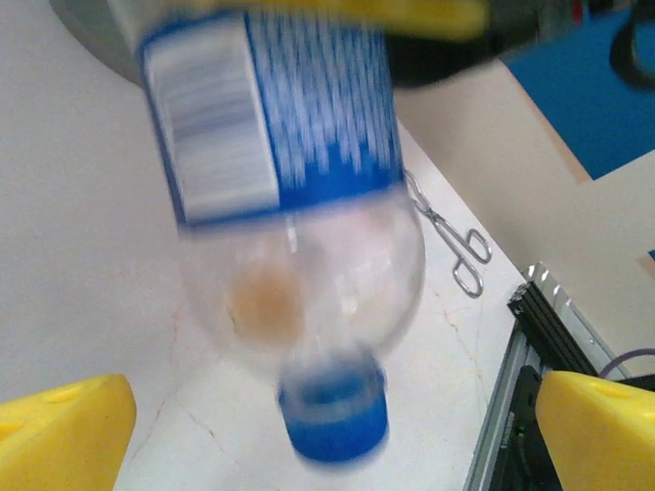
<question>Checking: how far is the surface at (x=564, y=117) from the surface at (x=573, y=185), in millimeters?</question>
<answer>About 95 mm</answer>
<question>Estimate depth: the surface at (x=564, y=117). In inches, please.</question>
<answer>About 20.1 in</answer>
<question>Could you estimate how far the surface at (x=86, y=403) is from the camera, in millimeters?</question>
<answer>About 78 mm</answer>
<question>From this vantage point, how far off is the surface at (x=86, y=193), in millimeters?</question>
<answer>About 259 mm</answer>
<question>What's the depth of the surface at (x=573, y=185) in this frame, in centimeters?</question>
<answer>About 54.3 cm</answer>
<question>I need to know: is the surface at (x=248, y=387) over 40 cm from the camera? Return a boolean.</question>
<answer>False</answer>
